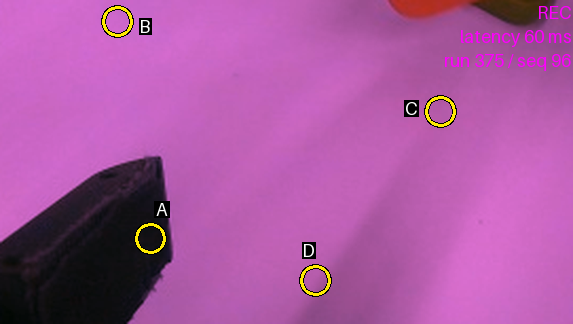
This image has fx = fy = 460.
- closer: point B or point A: point A
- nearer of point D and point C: point D
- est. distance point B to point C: 15.6 cm
